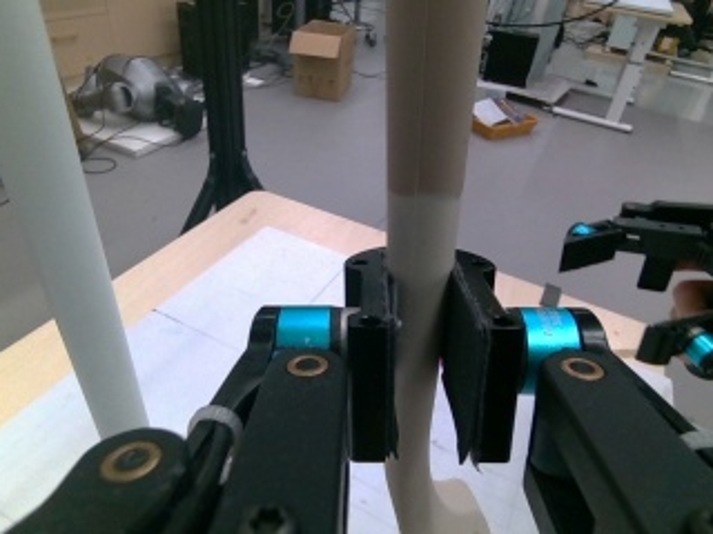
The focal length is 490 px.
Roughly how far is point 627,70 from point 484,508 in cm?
329.2

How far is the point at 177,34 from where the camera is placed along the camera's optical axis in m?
3.019

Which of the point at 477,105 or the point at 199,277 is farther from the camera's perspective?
the point at 477,105

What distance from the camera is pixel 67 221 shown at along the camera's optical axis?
0.141 metres

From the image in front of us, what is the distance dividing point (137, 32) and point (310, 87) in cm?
101.9

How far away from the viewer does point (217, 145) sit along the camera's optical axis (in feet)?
4.395

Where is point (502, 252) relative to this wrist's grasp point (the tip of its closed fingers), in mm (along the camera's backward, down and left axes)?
(-1680, -62, -532)

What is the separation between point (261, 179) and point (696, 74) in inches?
167.87

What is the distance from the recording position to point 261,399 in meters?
0.063

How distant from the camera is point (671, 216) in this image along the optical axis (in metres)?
0.298

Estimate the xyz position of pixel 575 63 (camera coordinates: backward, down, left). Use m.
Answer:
(-3.845, -1.648, -1.773)

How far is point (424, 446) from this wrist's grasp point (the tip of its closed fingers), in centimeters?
3.8

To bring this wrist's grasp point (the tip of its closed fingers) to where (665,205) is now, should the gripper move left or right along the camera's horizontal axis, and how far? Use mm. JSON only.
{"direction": "right", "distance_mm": 182}

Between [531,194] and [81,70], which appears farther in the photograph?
[81,70]

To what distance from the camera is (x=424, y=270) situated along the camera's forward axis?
0.092m

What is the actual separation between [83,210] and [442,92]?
0.387 feet

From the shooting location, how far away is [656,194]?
230.7 cm

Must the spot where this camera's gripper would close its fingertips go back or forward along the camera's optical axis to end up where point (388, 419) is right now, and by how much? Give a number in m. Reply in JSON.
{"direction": "back", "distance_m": 0.030}

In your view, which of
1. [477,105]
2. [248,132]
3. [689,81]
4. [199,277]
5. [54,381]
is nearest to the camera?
[54,381]

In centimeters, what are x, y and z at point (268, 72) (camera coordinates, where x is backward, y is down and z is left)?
(-324.0, -130.4, 58.7)

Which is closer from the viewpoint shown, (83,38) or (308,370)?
(308,370)

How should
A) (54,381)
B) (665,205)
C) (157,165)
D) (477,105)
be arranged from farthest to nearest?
1. (477,105)
2. (157,165)
3. (54,381)
4. (665,205)

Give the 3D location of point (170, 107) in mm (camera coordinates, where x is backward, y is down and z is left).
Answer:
(-2253, -738, 861)

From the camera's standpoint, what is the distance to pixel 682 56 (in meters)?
4.220

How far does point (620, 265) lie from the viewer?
1827 mm

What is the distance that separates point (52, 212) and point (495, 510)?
35.8 centimetres

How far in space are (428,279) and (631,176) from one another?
276.7 cm
